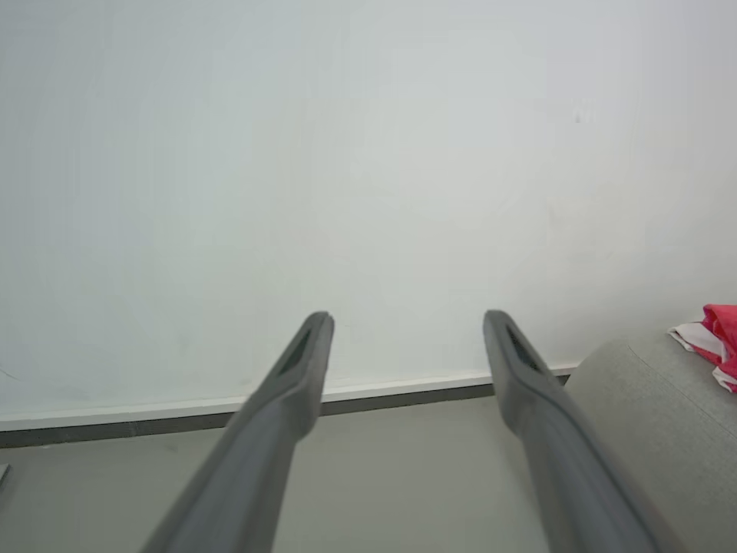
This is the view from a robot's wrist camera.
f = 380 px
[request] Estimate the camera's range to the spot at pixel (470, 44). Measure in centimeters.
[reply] Approximately 49.8 cm
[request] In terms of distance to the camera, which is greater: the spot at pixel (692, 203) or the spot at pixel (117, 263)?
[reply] The spot at pixel (692, 203)
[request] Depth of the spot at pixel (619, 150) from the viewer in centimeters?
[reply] Approximately 61.7 cm
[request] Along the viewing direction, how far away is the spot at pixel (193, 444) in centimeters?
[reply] Approximately 67.0 cm
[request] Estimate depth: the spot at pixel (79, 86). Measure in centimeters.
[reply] Approximately 43.8 cm
